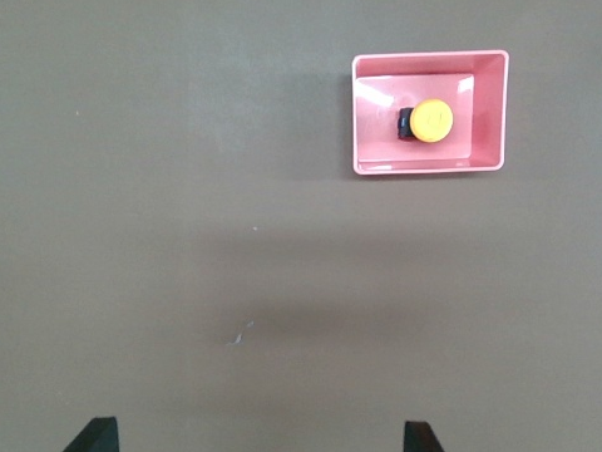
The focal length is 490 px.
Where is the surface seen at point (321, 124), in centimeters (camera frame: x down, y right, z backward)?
(-10.9, 2.2, -53.4)

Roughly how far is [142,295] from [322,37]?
352mm

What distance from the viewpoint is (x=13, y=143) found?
53.9cm

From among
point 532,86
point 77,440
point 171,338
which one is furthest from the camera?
point 171,338

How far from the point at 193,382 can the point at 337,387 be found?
0.578 feet

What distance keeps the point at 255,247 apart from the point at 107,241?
0.559 feet

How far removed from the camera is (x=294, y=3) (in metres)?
0.516

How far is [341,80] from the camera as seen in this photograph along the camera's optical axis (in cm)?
52.7

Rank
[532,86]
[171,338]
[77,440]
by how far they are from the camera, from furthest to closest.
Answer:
[171,338]
[532,86]
[77,440]

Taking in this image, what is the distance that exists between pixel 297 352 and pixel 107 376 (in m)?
0.236

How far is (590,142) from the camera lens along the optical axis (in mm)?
535

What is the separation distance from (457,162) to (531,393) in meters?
0.302

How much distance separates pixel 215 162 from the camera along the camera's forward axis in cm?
54.1

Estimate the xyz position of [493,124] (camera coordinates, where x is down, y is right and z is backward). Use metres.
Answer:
(-0.099, 0.190, -0.486)

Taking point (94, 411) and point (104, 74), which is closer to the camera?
point (104, 74)

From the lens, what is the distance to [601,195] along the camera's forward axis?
0.543 m

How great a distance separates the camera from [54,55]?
525mm

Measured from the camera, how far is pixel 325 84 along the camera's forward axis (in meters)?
0.528

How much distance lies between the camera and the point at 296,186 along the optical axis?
54.4cm

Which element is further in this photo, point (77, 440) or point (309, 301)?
point (309, 301)

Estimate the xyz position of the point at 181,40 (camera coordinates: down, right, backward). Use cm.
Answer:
(-19.5, -12.6, -52.2)

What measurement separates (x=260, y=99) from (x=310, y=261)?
18.7cm

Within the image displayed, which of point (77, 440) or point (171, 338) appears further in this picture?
point (171, 338)
